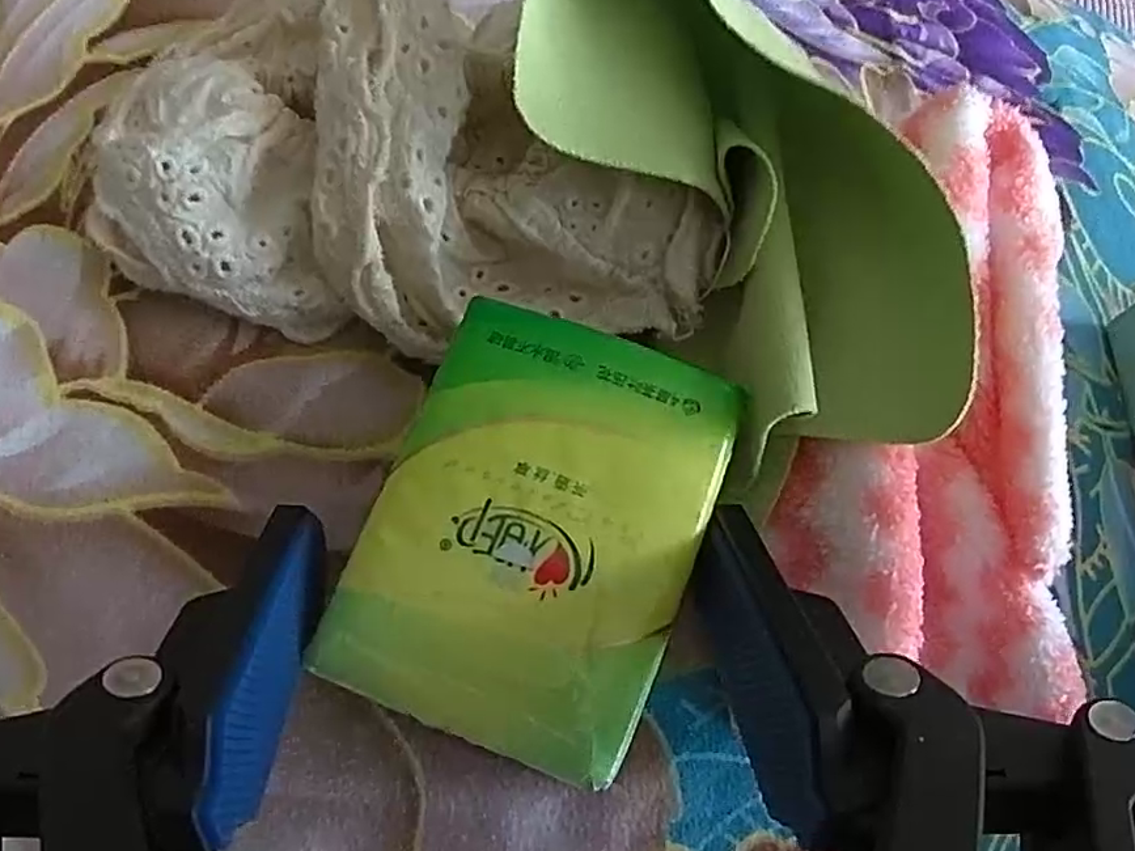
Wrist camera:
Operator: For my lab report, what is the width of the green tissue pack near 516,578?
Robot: Probably around 4.5 centimetres.
